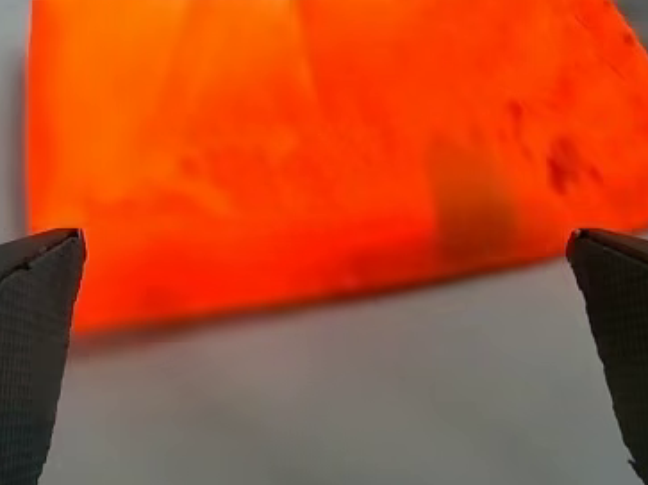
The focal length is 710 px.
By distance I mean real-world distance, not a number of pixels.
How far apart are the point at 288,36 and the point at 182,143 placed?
5.4cm

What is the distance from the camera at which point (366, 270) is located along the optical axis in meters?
0.174

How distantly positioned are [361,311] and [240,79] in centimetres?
7.7

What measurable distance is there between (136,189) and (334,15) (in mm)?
90

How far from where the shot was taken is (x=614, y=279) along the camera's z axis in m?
0.094

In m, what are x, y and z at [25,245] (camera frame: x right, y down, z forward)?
(-0.038, 0.000, 0.086)

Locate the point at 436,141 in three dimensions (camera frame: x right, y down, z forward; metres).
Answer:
(0.029, -0.026, 0.183)

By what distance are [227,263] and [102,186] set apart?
38mm

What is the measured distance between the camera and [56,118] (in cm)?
18.6

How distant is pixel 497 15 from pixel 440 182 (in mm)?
71

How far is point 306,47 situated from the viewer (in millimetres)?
209

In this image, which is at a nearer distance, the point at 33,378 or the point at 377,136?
the point at 33,378

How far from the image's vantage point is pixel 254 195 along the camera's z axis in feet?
0.563

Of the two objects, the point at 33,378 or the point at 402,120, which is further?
the point at 402,120

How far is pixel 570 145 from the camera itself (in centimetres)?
18.5

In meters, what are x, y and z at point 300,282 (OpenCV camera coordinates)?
(-0.006, 0.010, 0.173)

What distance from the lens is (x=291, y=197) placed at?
6.77 inches

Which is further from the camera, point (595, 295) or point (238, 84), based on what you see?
point (238, 84)

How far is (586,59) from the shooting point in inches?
8.03

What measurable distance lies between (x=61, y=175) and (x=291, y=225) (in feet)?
0.198

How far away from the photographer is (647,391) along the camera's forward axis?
0.088 m
